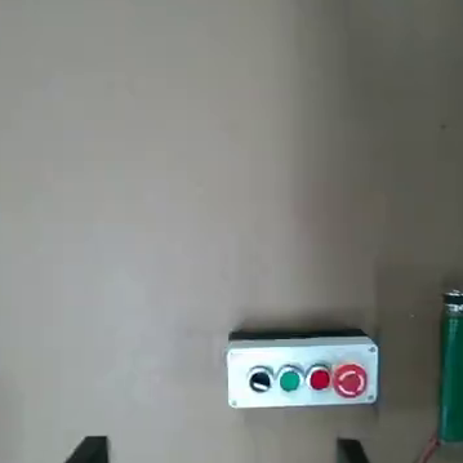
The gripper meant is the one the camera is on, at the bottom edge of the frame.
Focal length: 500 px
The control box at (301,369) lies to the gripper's right.
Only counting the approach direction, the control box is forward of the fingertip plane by 40.0 centimeters.
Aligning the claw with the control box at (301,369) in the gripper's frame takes 5.8 centimeters to the right and 8.7 centimeters down.
